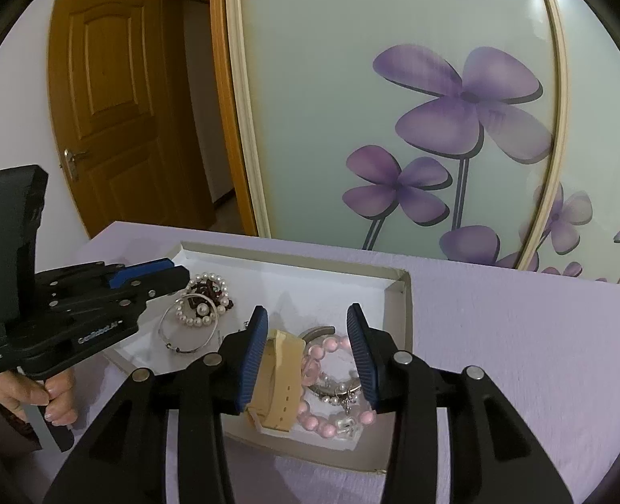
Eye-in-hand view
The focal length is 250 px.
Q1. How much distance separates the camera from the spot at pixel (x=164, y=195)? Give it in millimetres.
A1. 1397

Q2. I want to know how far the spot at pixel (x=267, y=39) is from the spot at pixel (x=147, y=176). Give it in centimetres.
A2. 119.0

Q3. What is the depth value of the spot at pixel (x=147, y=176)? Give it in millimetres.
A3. 1219

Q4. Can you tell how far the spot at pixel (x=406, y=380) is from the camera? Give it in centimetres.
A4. 6.6

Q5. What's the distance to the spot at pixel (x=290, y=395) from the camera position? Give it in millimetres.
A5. 134

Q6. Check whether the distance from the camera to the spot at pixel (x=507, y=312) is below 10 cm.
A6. no

